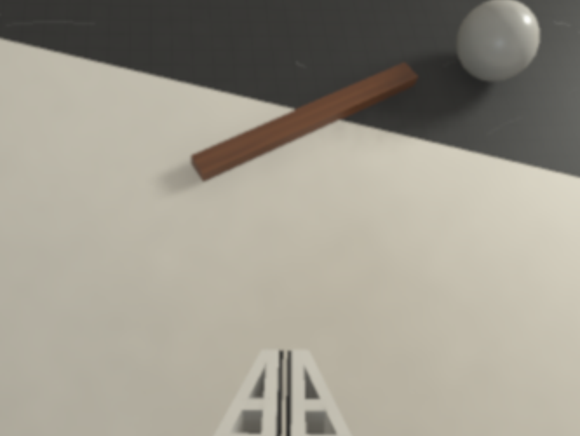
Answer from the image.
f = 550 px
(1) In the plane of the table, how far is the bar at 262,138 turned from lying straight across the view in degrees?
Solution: 33 degrees.
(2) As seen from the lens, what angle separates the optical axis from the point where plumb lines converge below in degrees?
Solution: 30 degrees.
